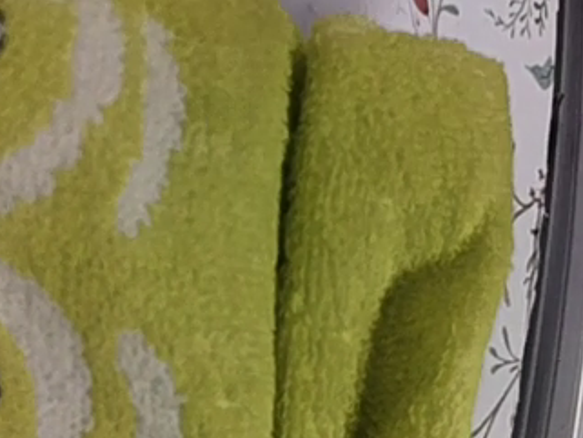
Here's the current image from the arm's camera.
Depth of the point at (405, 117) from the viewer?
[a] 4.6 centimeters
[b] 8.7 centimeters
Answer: b
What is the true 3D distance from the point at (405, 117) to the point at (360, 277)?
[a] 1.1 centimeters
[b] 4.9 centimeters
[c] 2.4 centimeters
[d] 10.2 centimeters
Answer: c
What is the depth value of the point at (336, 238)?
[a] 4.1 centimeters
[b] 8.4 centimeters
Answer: b
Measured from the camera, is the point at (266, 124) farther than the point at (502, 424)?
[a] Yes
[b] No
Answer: b
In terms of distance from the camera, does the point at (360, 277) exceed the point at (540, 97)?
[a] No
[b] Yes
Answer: a
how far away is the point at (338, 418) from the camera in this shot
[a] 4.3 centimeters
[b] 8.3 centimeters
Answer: b
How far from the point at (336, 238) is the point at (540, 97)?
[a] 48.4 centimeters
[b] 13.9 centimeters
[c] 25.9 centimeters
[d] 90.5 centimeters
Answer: b
